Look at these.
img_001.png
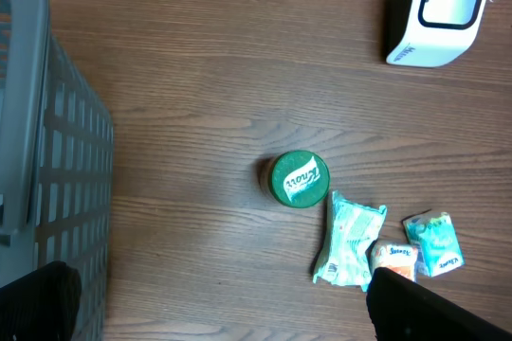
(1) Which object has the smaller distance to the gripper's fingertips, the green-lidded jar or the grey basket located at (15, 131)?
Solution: the grey basket
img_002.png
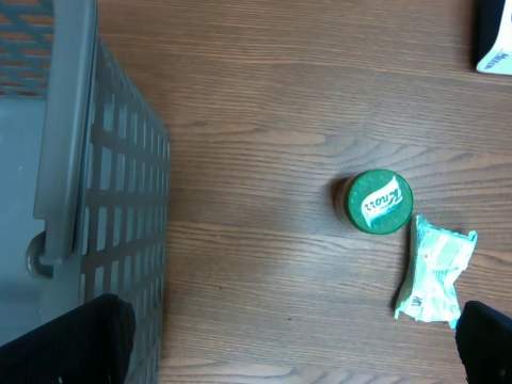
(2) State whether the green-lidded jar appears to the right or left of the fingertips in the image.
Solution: right
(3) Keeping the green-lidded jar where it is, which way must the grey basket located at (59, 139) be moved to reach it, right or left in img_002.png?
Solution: right
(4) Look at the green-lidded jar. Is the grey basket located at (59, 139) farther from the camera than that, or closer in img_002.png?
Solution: closer
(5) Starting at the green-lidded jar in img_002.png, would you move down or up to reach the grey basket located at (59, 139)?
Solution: up
